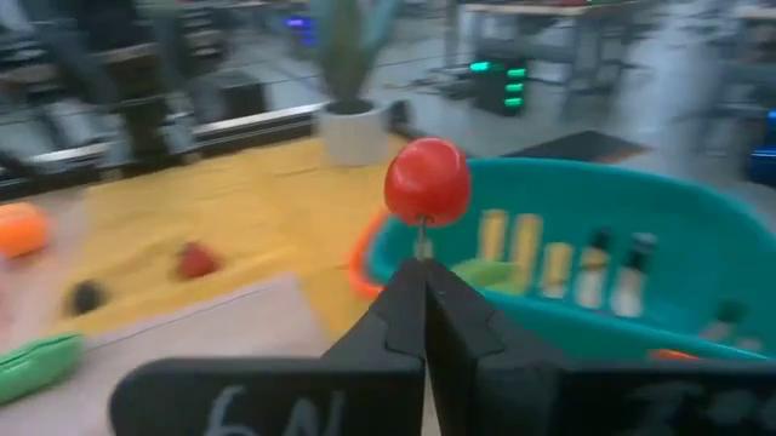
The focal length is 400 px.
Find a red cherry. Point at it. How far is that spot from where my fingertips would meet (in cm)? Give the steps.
Where the fingertips would meet: at (423, 283), depth: about 10.9 cm
Red cherry: at (427, 179), depth: about 10.7 cm
Forward = object depth - fingertip depth = 10.7 - 10.9 = -0.2 cm
Right of the fingertips: about 0.1 cm
Down from the fingertips: about -2.8 cm
Total distance = sqrt(forward^2 + right^2 + down^2) = sqrt((-0.2)^2 + 0.1^2 + (-2.8)^2) = 2.8 cm
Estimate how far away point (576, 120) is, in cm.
328.0
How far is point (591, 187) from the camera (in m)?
0.29
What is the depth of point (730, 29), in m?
2.70
